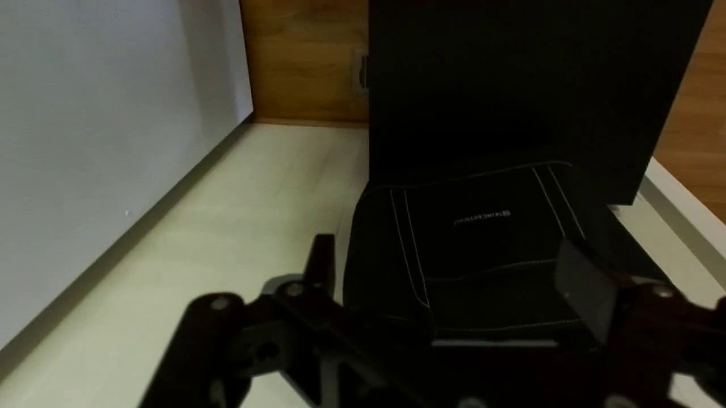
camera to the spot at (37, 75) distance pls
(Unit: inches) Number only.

21.0

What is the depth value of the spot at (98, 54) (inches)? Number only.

24.7

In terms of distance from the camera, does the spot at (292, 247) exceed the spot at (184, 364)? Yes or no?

Yes

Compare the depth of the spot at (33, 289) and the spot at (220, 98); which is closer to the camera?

spot at (33, 289)

